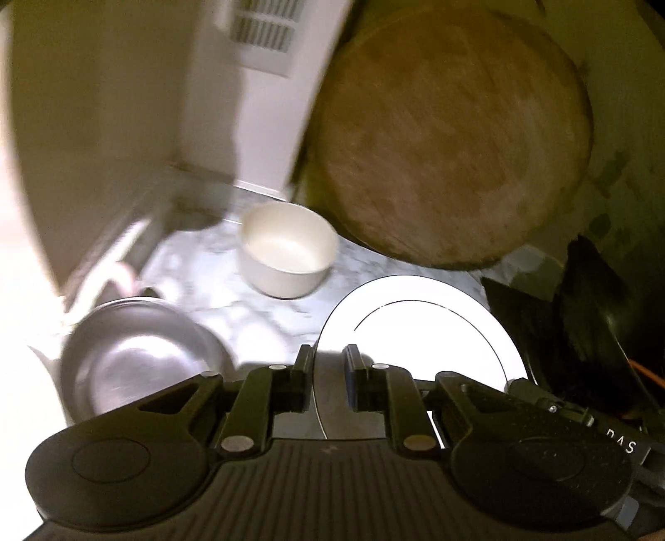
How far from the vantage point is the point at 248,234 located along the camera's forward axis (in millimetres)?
368

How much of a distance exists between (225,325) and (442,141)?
0.316 metres

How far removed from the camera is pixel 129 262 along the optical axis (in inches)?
10.37

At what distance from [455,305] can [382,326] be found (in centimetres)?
5.9

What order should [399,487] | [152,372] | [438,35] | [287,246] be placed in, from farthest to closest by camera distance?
[287,246]
[438,35]
[152,372]
[399,487]

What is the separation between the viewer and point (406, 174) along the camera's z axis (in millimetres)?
364

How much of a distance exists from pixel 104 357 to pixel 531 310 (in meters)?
0.587

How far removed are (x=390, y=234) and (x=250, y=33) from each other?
0.318 meters

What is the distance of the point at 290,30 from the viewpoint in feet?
0.829

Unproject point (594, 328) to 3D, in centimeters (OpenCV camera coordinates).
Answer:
(34.5, 6.9, 28.9)

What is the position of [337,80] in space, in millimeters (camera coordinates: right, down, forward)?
(9, -209, 287)

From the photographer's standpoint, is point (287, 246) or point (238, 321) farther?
point (287, 246)

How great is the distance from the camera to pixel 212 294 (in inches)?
12.54

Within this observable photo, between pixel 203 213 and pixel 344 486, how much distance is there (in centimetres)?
41.1

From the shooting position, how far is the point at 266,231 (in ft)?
1.306

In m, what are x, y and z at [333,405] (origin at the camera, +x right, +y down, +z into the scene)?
(0.002, 0.065, 0.147)

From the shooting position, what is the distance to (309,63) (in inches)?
11.04

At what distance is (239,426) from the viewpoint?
0.065 m

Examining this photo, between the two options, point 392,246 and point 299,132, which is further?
point 392,246

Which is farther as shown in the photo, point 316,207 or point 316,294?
point 316,207

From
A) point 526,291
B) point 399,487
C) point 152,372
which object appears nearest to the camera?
point 399,487

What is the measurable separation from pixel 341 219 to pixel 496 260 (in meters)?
0.258

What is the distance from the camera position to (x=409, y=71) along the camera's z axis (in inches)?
10.65
